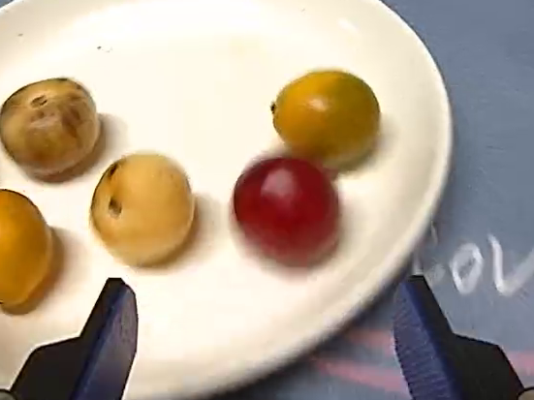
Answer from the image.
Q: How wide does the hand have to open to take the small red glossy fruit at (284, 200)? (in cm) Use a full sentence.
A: Measured across, the small red glossy fruit at (284, 200) comes to 3.5 cm.
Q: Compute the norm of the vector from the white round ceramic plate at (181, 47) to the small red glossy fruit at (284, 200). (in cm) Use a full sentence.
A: Measured in 3D, the distance from the white round ceramic plate at (181, 47) to the small red glossy fruit at (284, 200) is 14.3 cm.
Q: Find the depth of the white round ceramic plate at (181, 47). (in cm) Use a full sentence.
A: In this image, the depth of the white round ceramic plate at (181, 47) is roughly 30.6 cm.
